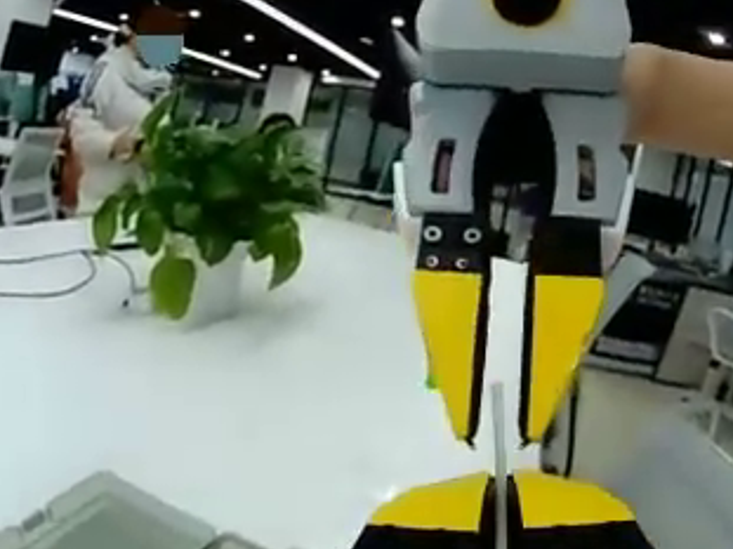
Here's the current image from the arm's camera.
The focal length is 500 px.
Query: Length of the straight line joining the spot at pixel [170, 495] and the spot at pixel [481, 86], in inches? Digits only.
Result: 14.5
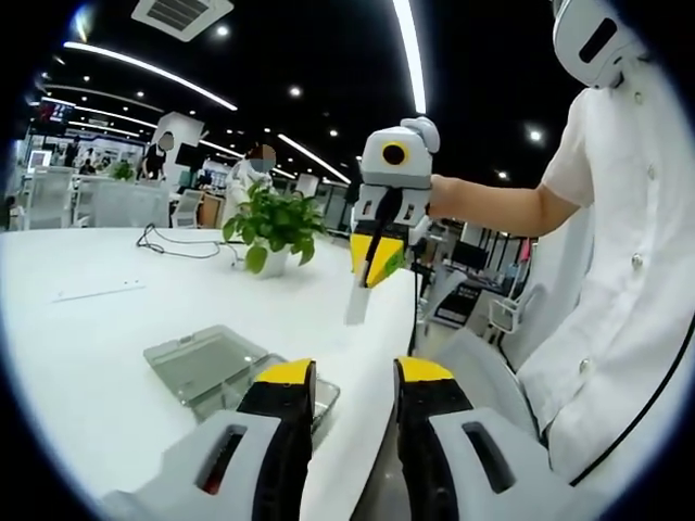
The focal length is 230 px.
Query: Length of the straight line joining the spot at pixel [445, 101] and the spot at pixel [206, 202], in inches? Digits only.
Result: 174.7
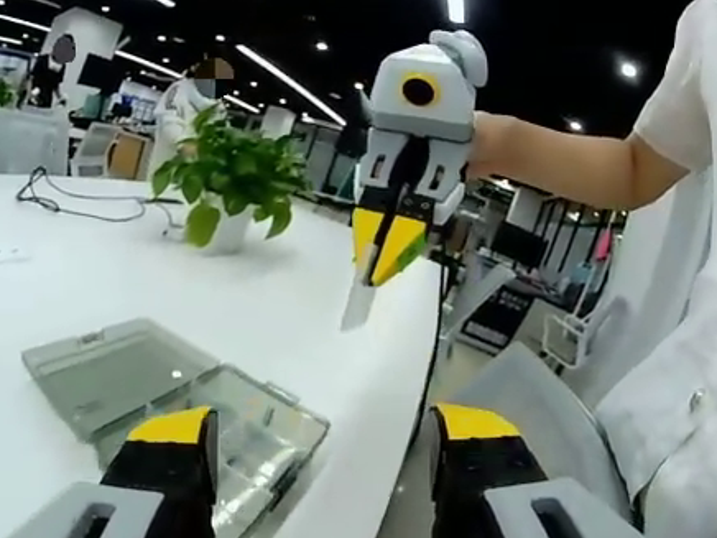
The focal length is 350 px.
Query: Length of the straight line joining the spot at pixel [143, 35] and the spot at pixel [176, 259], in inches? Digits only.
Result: 225.1
